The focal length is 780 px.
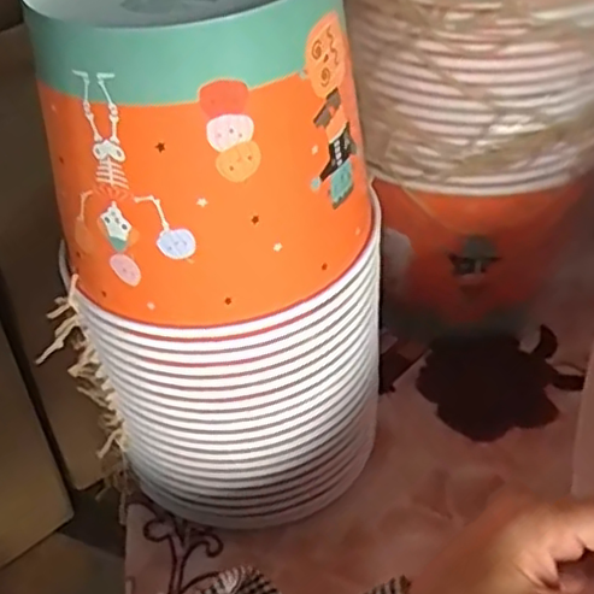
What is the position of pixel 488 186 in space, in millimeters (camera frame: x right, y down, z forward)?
(109, -64, 451)

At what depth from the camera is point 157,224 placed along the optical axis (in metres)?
0.313

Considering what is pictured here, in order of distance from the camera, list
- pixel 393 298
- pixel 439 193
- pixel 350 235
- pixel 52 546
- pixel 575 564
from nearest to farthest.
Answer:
1. pixel 575 564
2. pixel 350 235
3. pixel 439 193
4. pixel 393 298
5. pixel 52 546

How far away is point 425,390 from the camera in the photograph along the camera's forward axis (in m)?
0.513

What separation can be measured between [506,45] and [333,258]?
0.143m

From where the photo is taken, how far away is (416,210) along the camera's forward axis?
48.0 cm

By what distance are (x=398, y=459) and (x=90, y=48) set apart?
30.0 cm

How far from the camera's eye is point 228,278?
330mm

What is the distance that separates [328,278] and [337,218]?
0.028 meters

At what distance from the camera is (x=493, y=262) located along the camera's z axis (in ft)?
1.606

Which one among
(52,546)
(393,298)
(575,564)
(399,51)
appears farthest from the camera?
(52,546)

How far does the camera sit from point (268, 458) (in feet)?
1.427

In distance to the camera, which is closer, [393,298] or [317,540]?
[317,540]

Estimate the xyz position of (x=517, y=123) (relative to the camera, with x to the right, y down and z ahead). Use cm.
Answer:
(11.8, -9.3, 42.4)

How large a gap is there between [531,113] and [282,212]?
17.8 cm

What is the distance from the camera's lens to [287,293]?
0.345 meters

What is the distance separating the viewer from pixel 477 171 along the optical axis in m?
0.442

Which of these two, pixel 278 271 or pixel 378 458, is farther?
pixel 378 458

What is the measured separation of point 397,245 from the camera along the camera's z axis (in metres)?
0.506

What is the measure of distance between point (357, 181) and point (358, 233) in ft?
0.082

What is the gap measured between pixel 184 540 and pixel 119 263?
18.3 centimetres

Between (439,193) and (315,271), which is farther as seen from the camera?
(439,193)

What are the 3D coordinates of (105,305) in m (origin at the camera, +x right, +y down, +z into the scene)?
(-0.088, 0.004, 0.351)
